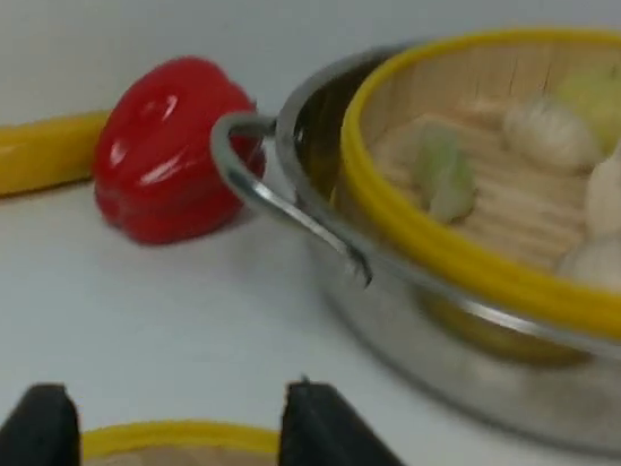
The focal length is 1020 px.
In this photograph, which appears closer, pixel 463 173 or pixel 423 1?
pixel 463 173

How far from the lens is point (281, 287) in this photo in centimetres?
48.5

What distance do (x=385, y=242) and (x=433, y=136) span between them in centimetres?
9.6

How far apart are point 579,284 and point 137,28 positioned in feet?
0.919

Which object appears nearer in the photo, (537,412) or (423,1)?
(537,412)

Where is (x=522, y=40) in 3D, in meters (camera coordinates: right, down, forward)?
(0.108, -0.100, 0.548)

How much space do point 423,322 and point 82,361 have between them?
0.138 metres

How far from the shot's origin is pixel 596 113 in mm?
530

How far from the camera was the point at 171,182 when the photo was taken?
469 mm

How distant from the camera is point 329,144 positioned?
502mm

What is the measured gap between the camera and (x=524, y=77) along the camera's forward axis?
55.0 cm

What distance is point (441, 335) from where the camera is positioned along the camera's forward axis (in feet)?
1.289

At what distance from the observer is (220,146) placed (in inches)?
16.59

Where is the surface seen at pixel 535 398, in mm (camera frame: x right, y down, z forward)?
(81, 60, 392)

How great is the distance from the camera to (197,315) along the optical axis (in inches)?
17.91

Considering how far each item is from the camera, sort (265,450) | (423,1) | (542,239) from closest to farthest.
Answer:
(265,450), (542,239), (423,1)

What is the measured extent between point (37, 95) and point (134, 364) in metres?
0.204

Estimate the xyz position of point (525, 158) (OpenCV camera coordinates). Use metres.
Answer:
(0.105, -0.037, 0.529)

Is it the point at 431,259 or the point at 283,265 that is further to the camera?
the point at 283,265

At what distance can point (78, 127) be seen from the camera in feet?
1.685

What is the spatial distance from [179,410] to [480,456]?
4.62 inches

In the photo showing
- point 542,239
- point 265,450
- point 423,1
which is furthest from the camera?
point 423,1

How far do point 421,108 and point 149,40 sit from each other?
152mm
